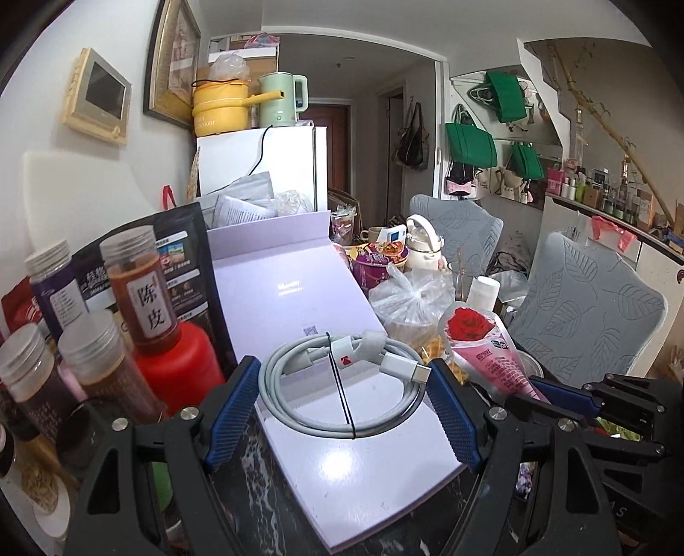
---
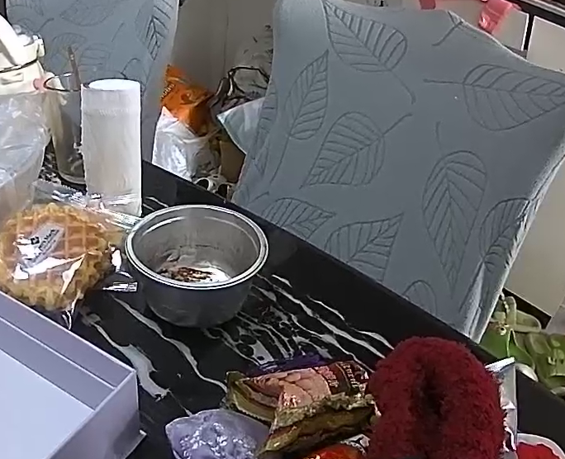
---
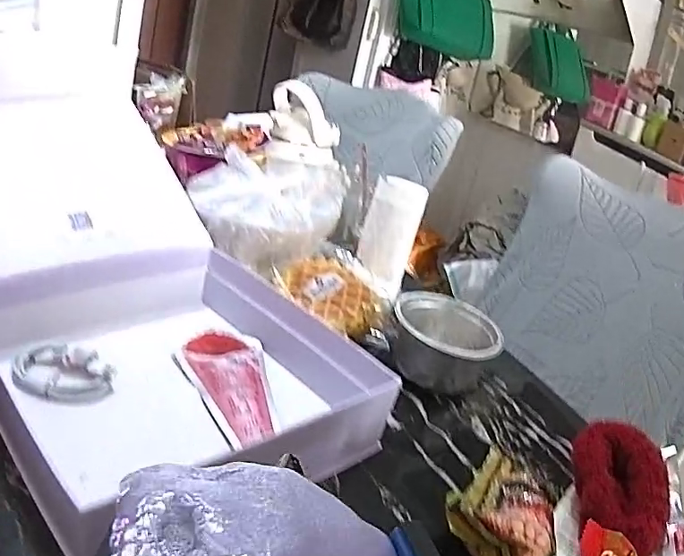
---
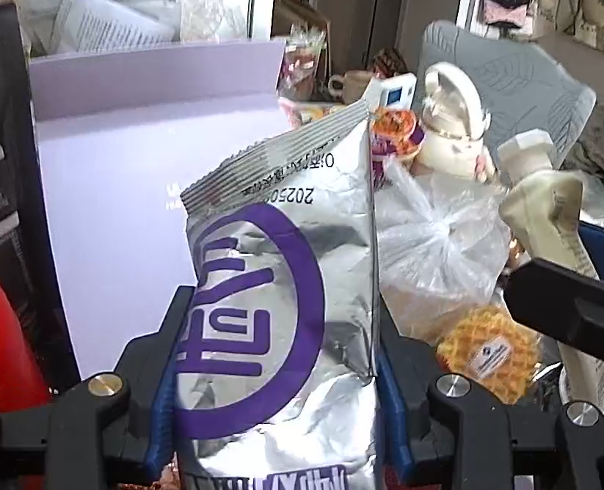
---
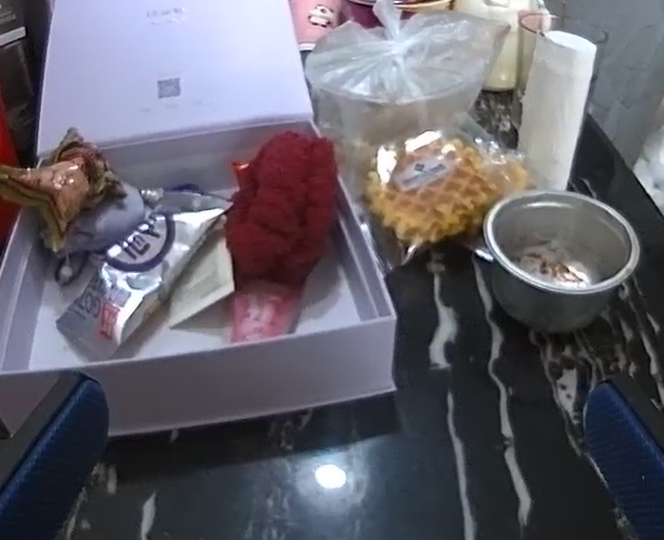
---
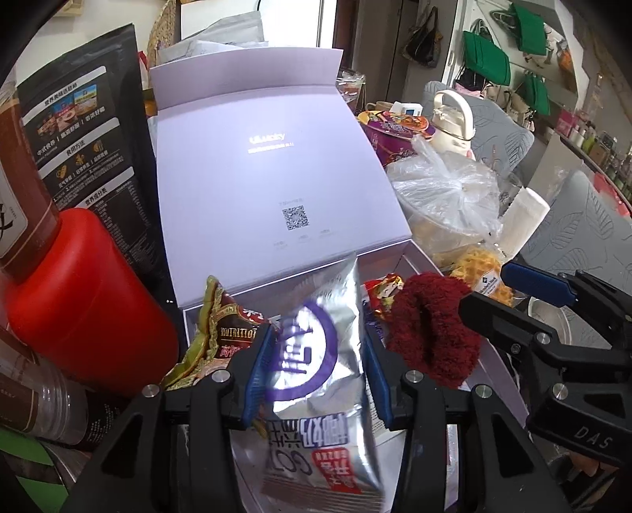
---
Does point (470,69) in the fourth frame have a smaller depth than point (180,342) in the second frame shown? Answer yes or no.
no
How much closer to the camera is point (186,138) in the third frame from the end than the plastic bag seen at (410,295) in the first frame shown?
7.0 centimeters
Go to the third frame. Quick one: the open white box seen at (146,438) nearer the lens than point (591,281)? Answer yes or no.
yes
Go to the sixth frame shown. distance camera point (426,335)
16.3 centimeters
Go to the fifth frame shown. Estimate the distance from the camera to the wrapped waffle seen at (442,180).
39.4 centimeters
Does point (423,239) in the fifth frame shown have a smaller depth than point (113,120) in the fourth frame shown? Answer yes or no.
no
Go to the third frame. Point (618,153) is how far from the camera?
166.9 centimeters
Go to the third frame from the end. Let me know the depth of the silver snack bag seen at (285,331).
9.2 centimeters
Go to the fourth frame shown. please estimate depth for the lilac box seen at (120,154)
32.6 centimeters
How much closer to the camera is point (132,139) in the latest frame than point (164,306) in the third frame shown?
31.7 centimeters
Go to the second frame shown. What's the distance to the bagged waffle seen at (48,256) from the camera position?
32.9 centimeters
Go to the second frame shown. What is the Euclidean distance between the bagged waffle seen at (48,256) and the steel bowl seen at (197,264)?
11.4 centimeters
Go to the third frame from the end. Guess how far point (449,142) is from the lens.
49.7 centimeters
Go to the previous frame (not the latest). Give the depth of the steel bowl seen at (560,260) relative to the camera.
37.4 centimeters
